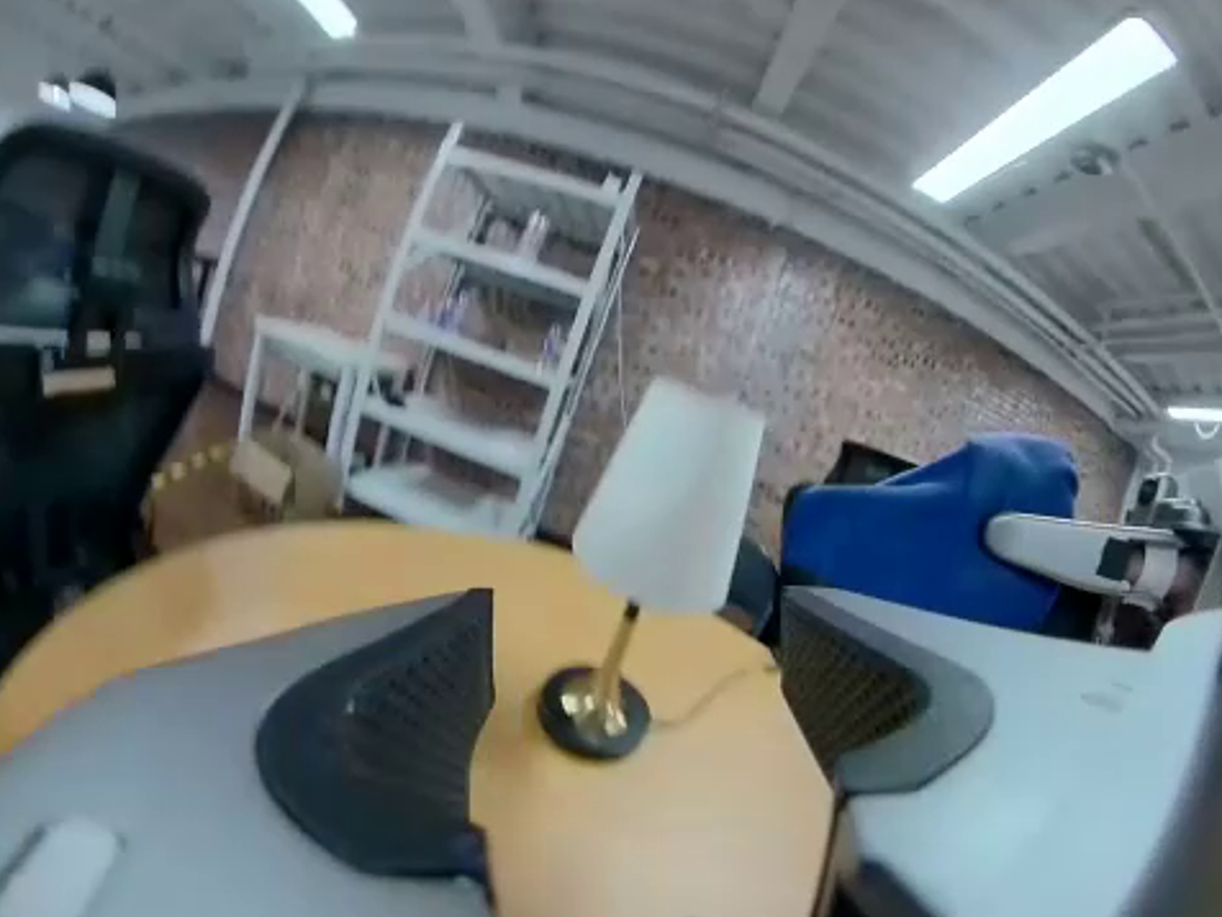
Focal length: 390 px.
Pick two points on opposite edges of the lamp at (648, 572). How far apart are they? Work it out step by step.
Real span ≈ 13.5 cm
Endpoints: (577, 555), (724, 592)
Apparent span = √((724 − 577)² + (592 − 555)²) = 152 px
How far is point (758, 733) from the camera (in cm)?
41.6
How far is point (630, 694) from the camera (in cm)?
40.9
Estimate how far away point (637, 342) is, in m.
2.395
